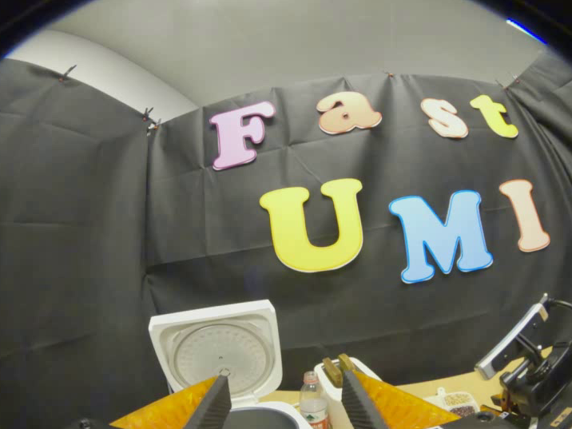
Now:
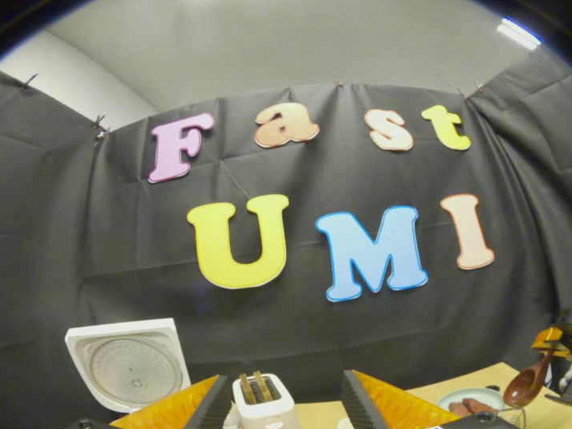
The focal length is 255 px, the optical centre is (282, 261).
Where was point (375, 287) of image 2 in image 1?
[446, 269]
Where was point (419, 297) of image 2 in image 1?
[485, 279]
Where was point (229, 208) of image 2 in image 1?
[303, 192]
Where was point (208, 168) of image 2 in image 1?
[275, 154]
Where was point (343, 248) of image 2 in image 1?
[416, 230]
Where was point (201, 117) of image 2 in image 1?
[261, 105]
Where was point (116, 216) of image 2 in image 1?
[180, 204]
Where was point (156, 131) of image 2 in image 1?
[214, 120]
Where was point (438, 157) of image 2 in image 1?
[492, 144]
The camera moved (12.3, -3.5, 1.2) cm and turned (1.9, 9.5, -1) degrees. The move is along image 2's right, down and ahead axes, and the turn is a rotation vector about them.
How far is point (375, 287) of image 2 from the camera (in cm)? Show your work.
Same point in image 1: (446, 269)
Lens distortion: too large to triangulate
Depth by eye ≈ 84.7 cm
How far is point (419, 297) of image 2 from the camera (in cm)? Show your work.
Same point in image 1: (485, 279)
Lens distortion: too large to triangulate
Depth by eye ≈ 82.7 cm
